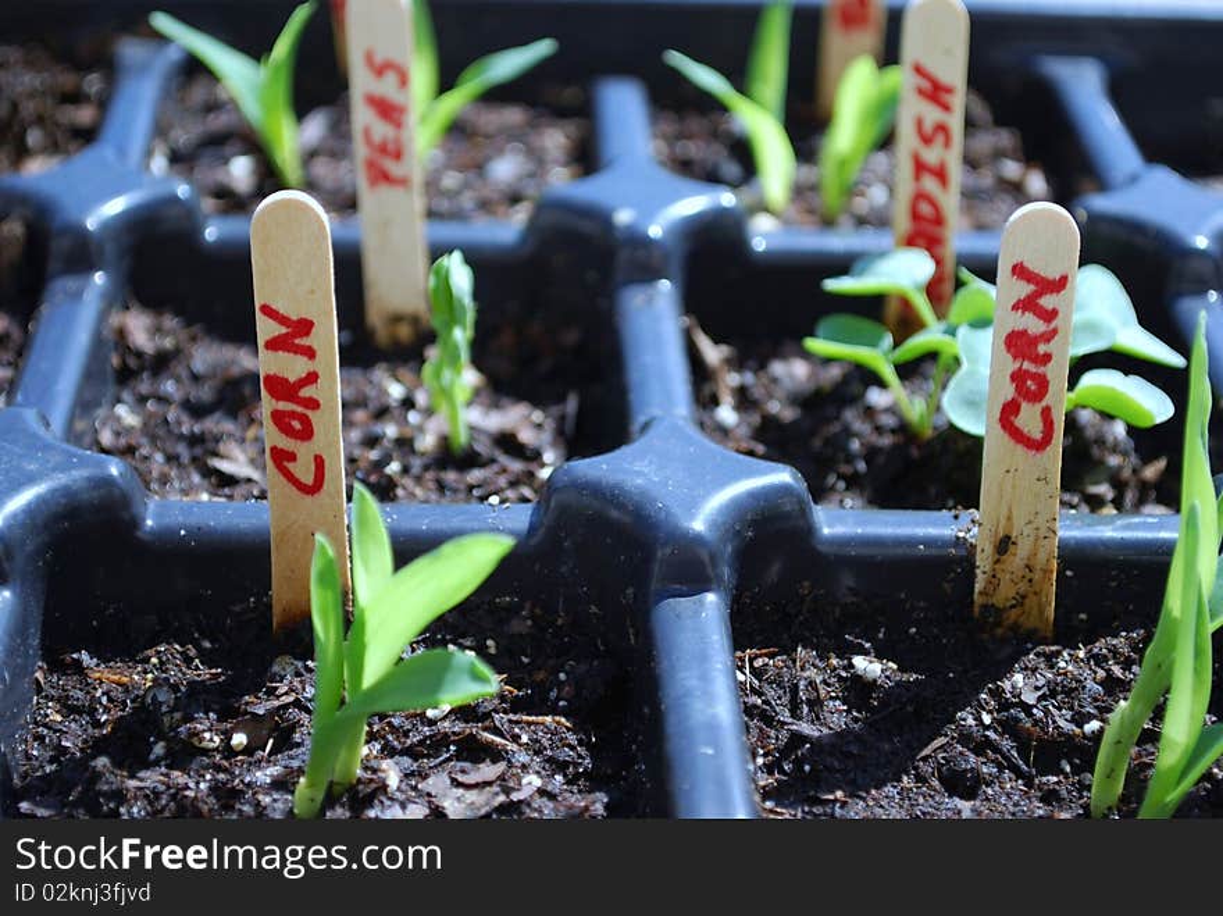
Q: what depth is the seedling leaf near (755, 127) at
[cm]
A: 43.5 centimetres
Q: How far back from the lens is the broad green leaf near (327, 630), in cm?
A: 30.3 centimetres
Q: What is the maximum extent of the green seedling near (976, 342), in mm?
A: 51 millimetres
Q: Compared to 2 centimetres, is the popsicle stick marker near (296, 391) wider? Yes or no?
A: No
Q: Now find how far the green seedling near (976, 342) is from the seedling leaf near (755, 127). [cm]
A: 8.5 centimetres
